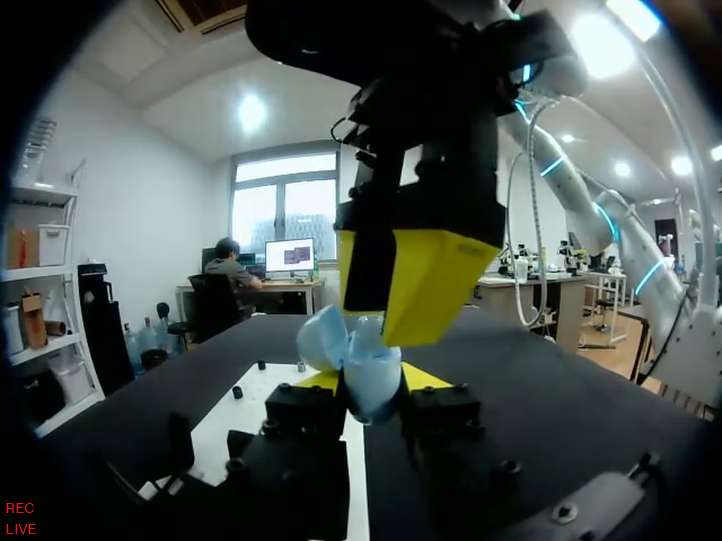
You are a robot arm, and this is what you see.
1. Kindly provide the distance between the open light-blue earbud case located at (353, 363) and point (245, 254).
305 cm.
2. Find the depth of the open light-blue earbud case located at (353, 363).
9 cm.
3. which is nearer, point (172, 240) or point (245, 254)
Point (172, 240).
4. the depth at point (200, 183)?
227 cm.
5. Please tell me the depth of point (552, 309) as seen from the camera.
138 cm.
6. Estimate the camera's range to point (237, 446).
10 cm.
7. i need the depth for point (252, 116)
182 cm.
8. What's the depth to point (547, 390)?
19 cm.
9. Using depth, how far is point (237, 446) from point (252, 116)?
272 cm.
